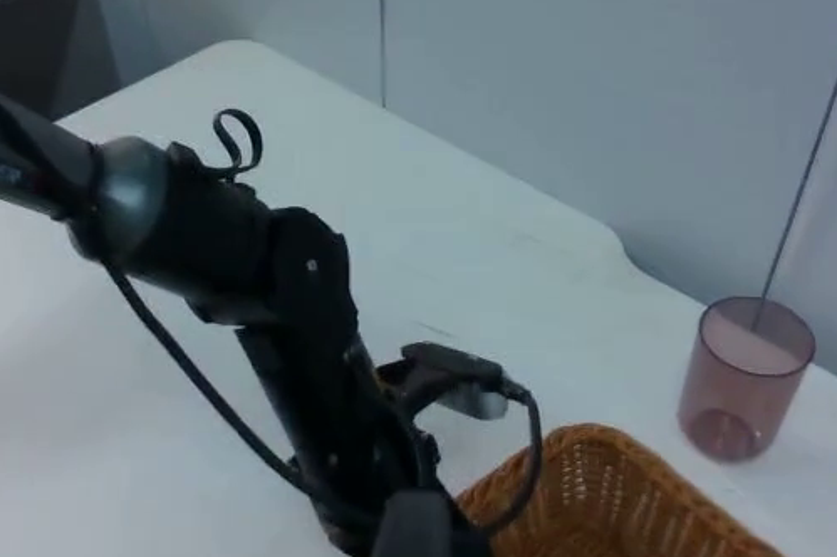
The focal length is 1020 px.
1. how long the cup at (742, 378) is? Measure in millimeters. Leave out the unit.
110
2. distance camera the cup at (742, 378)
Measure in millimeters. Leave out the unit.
636
